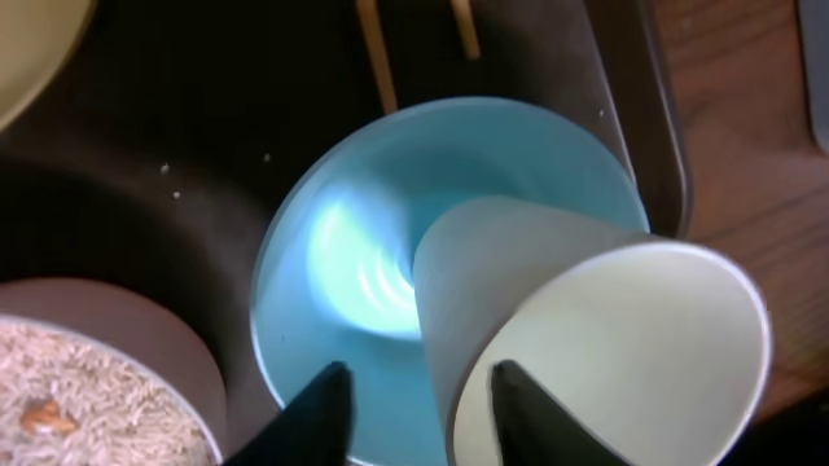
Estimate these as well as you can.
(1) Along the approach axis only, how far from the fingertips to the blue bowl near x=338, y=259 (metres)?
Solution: 0.057
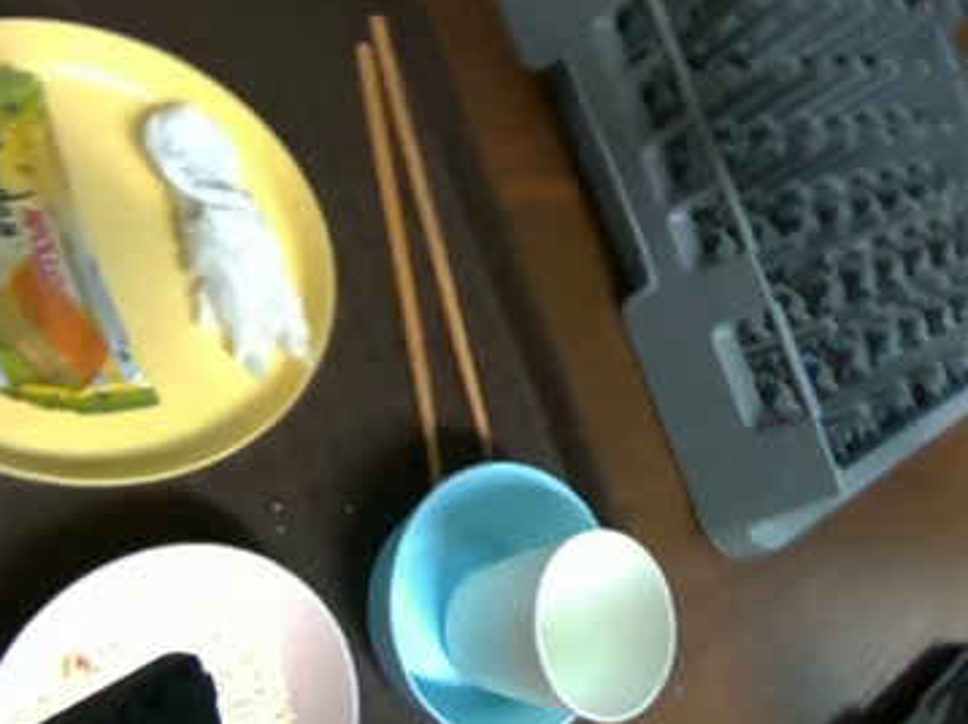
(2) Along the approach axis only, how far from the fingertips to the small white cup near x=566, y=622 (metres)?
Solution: 0.220
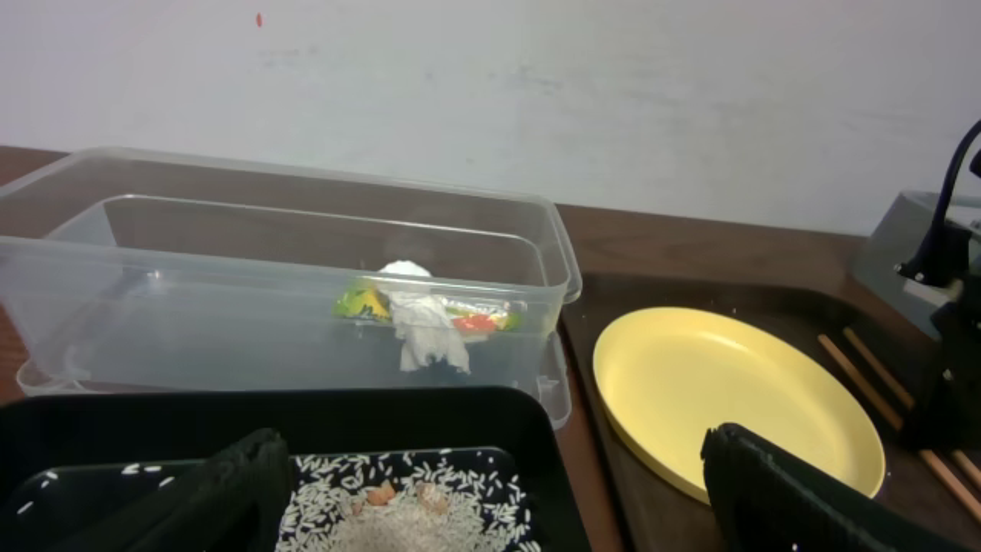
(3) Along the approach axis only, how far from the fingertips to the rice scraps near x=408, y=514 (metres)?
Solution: 0.097
